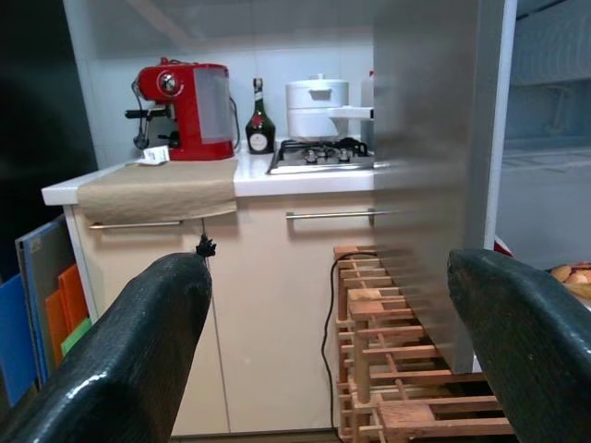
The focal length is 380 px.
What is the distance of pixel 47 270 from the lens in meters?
0.812

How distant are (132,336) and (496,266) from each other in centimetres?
7.5

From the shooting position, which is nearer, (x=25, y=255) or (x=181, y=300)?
(x=181, y=300)

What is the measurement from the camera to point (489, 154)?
37.0 cm

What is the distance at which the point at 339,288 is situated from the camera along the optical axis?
2.854ft

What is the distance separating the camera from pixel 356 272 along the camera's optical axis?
2.518ft

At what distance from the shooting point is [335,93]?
3.459ft

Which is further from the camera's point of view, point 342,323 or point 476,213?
point 342,323

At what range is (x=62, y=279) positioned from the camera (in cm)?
84.5

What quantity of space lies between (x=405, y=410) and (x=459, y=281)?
0.380m

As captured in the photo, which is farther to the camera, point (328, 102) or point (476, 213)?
point (328, 102)

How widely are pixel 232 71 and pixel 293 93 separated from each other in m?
0.321

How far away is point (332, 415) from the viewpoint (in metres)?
1.025

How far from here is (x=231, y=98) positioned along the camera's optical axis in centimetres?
129.1

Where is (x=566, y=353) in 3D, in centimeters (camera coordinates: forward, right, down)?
(6.0, 4.3, 2.1)

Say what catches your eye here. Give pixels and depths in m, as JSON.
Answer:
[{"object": "red coffee machine", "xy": [180, 97], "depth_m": 1.070}]

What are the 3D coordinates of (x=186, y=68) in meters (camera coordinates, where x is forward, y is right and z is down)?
(1.048, -0.314, -0.431)

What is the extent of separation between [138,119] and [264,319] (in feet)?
2.776
